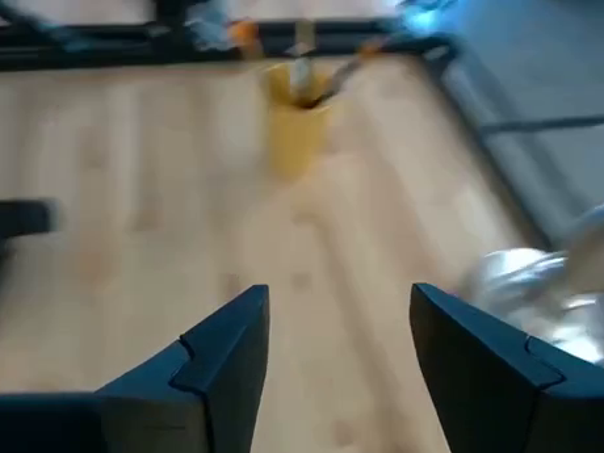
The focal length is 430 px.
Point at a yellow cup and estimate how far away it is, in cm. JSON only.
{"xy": [298, 125], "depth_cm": 42.7}
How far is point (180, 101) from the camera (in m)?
0.552
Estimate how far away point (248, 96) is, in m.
0.576
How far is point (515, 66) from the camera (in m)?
2.279
